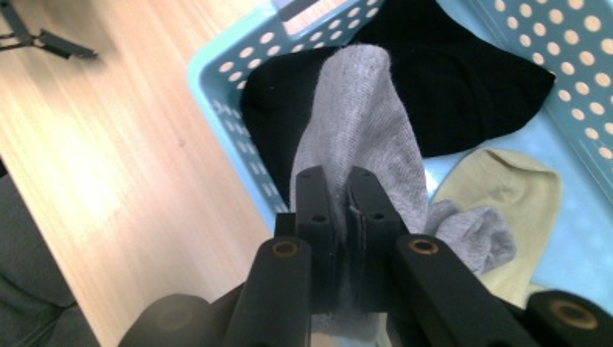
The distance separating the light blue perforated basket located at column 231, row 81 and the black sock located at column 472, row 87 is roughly 16.2 centimeters.
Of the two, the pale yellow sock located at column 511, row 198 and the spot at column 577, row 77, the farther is the pale yellow sock located at column 511, row 198.
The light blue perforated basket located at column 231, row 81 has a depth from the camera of 22.1 centimeters.
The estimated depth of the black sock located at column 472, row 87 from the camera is 23.0 centimeters.
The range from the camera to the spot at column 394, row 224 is 7.7 centimeters.
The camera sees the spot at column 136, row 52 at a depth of 28.8 centimeters.
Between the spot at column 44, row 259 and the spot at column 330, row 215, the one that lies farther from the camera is the spot at column 44, row 259.
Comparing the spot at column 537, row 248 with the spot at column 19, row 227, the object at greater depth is the spot at column 19, row 227.
